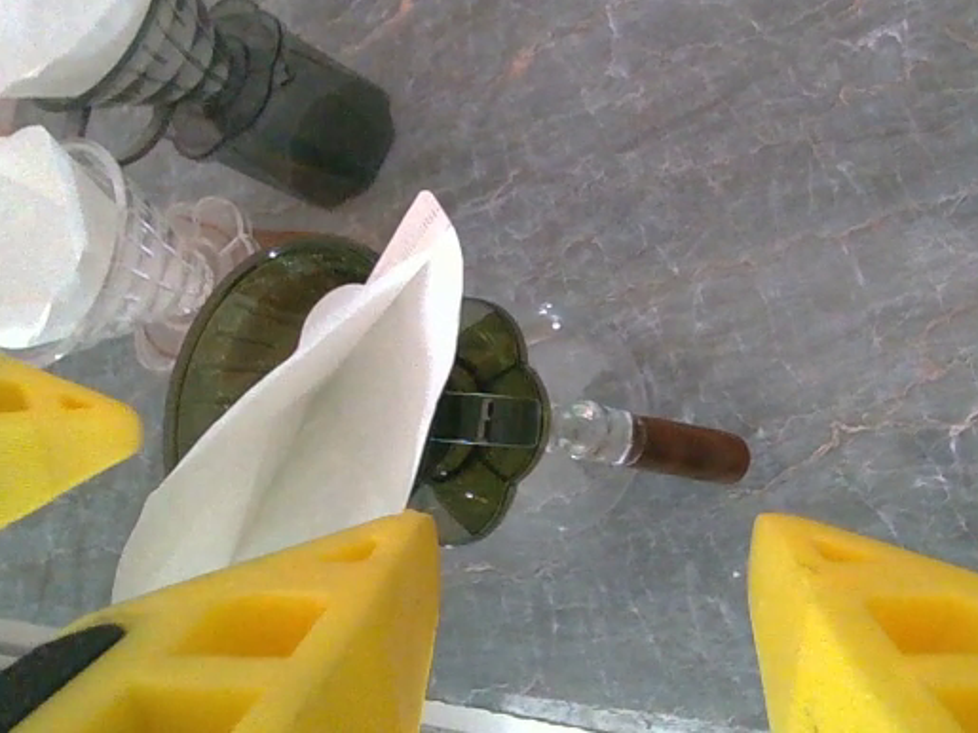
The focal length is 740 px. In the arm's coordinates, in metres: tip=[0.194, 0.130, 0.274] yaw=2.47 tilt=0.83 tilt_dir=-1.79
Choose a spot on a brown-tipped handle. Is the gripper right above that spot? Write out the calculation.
Brown-tipped handle: at (680, 449)
Spot straight below the gripper: (854, 496)
Error right in the picture ≈ -0.054 m
Error up in the picture ≈ 0.020 m
Picture right, in the arm's axes = (cos(yaw), sin(yaw)) = (cos(2.47), sin(2.47)) = (-0.783, 0.622)
Picture up, in the arm's axes = (-sin(yaw), cos(yaw)) = (-0.622, -0.783)
Move = error right · picture right + error up · picture up = -0.054 · (-0.783, 0.622) + 0.020 · (-0.622, -0.783) = (0.030, -0.049) m
Target = tip + move = (0.194, 0.130) + (0.030, -0.049) = (0.224, 0.081) m
Length of the move = √(0.030² + (-0.049)²) = 0.057 m
Lined up (within 0.02 m)? 0.057 ≥ 0.02, so no
